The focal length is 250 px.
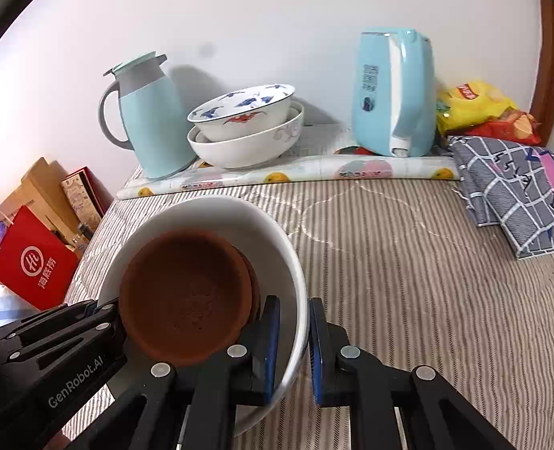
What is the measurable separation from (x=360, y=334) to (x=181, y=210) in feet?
0.602

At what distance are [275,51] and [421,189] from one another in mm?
352

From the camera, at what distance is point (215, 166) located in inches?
14.88

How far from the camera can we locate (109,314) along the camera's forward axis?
9.6 centimetres

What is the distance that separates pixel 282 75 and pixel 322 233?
32.7 cm

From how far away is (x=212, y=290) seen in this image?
0.126 m

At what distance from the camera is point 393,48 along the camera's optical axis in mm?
234

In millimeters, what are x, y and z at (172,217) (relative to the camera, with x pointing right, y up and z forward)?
(-61, 5, 135)

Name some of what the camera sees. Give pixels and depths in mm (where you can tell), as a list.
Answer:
- folded checked cloth [521, 196]
- red box [36, 261]
- brown dishes [185, 289]: 126 mm
- white bowl [225, 212]: 131 mm

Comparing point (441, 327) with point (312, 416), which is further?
point (441, 327)

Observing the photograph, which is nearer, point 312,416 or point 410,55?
point 312,416

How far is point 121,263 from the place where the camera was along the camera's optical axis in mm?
125

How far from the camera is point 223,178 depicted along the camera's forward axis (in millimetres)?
369

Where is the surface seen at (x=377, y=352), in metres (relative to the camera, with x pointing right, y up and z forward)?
(0.089, -0.114, 0.187)

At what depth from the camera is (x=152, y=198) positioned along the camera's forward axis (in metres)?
0.411

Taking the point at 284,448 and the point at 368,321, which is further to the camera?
the point at 368,321

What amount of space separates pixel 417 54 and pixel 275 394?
328 millimetres

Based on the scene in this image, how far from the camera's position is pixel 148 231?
13.2 centimetres
